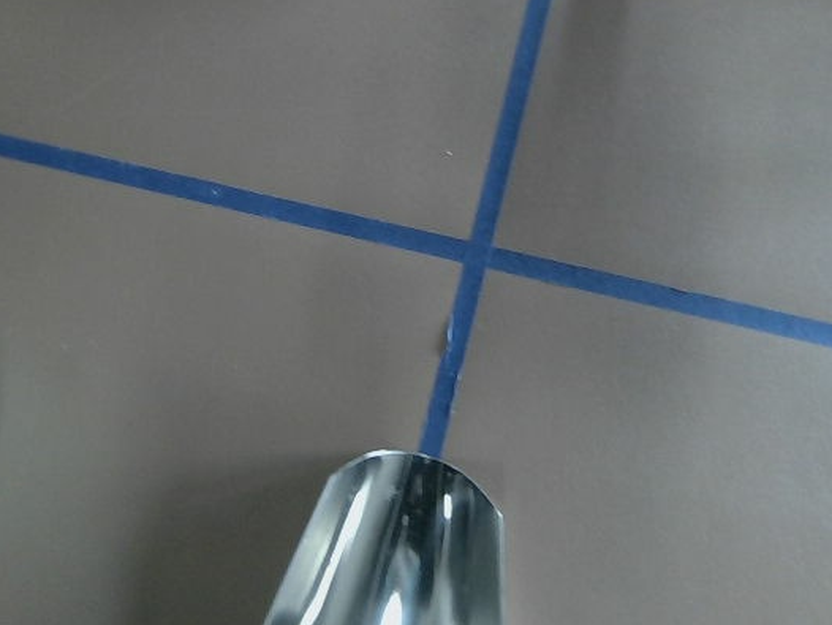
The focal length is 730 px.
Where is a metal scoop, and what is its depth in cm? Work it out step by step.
Position in the image: (391, 587)
Opposite edges: (290, 564), (500, 564)
Size in the image = 500 − 290 = 210 px
Actual size ≈ 8.3 cm
Distance from the camera = focal length × actual size ÷ size in the image = 730 × 8.3 ÷ 210 = 28.9 cm
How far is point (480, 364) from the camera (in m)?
0.313
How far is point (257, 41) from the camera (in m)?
0.328
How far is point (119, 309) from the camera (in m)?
0.316
